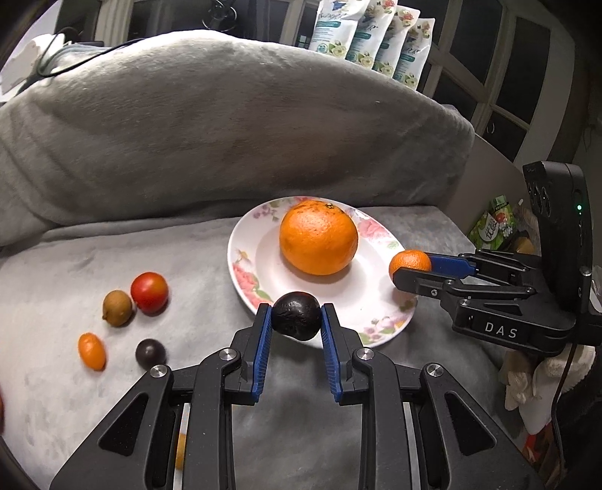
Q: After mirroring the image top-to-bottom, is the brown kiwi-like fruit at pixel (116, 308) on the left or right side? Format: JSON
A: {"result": "left"}
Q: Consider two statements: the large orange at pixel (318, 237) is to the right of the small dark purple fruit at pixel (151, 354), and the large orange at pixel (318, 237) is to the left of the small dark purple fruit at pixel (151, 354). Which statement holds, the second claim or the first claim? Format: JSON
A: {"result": "the first claim"}
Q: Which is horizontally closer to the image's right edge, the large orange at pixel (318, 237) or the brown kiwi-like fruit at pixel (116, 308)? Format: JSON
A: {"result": "the large orange"}
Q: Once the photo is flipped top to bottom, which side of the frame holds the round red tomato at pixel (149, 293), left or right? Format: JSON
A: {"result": "left"}
